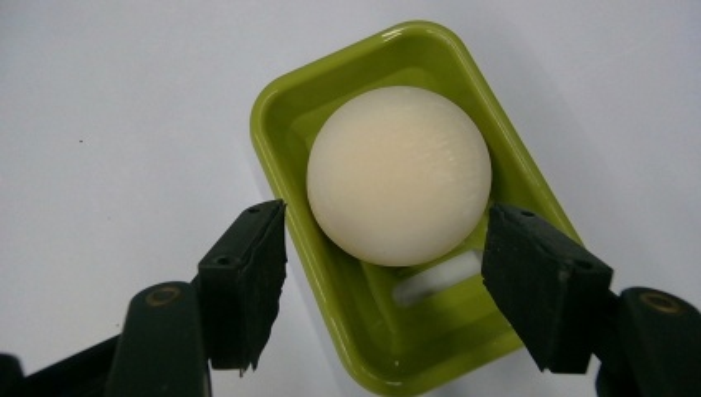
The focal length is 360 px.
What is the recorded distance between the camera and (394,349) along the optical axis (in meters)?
0.136

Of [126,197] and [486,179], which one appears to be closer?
[486,179]

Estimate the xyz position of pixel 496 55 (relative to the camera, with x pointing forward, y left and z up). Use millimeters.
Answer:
(178, -73, 71)

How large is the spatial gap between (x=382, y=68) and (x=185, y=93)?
107 millimetres

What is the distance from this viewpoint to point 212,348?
0.232 ft

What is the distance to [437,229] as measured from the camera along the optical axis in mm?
121

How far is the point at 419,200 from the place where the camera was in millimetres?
120

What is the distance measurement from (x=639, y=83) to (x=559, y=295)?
0.157 m

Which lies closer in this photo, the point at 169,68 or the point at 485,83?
the point at 485,83

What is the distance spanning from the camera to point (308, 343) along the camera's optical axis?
157 millimetres

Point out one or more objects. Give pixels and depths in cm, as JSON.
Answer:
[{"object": "round cream soap", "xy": [399, 176], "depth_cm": 12.2}, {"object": "green soap dish", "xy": [290, 124], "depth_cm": 15.8}]

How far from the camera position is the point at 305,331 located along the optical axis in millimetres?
158

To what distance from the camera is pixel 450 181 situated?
12.1 cm

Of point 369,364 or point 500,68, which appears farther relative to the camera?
point 500,68

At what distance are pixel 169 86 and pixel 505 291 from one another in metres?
0.189

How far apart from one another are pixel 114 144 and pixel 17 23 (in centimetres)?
10.5

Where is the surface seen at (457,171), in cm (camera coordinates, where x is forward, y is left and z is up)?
(12.1, -3.6, 0.9)

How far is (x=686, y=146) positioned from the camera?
0.161 meters
